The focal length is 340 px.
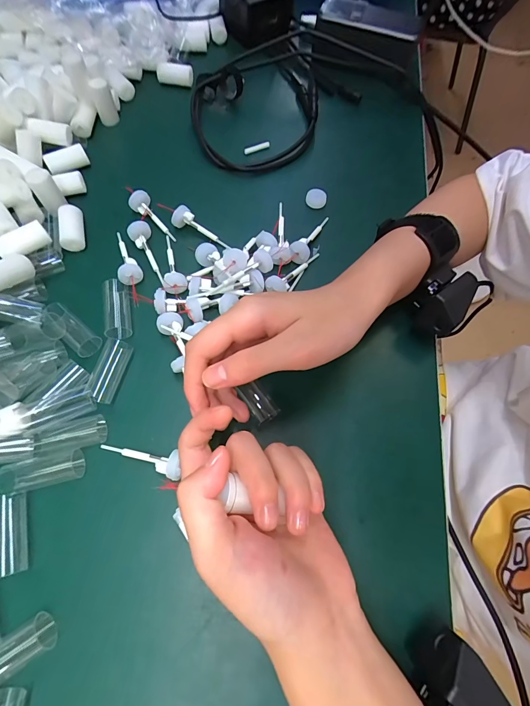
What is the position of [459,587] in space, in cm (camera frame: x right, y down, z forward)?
(21.3, 25.7, 37.1)

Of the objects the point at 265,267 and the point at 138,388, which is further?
the point at 265,267

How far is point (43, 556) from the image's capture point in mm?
228

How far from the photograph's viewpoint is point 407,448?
10.38 inches

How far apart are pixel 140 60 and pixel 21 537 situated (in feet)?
1.607

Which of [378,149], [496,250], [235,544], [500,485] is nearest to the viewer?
[235,544]

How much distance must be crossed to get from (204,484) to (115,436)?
13.0cm

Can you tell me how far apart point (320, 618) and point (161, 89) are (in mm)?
557

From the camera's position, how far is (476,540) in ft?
1.055

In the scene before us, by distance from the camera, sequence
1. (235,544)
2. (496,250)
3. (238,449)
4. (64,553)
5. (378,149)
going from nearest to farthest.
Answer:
1. (235,544)
2. (238,449)
3. (64,553)
4. (496,250)
5. (378,149)

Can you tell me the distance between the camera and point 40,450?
24.1cm

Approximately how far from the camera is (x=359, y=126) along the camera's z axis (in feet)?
1.364

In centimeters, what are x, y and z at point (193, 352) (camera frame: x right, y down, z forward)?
(-4.2, -0.1, 20.0)

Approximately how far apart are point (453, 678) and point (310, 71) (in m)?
0.581

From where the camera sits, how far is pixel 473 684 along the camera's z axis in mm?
179

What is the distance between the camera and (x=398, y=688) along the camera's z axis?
16.6 centimetres

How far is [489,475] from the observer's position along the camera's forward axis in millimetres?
358

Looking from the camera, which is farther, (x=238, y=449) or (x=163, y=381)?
(x=163, y=381)

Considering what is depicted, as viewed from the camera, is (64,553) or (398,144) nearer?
(64,553)

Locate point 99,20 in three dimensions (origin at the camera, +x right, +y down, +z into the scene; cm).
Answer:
(-20.0, -40.3, 41.1)

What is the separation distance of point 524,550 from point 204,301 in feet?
1.094

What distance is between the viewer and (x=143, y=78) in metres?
0.424

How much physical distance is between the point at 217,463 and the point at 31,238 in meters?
0.257
